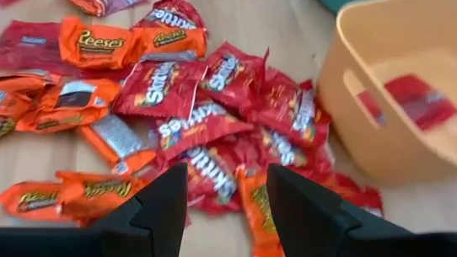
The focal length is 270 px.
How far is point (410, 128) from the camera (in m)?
0.16
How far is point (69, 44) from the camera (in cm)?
25.3
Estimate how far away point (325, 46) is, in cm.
30.2
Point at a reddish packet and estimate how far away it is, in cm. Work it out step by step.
Position in the image: (157, 95)
Endpoints: (123, 86), (196, 90)
Size in pixels = √((196 - 123)² + (90 - 86)²) = 73 px
Actual size ≈ 6.5 cm
Distance from the camera = focal length · actual size / size in pixels = 270 · 6.5 / 73 = 24.0 cm
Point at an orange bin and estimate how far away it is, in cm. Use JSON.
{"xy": [402, 33], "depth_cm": 26.0}
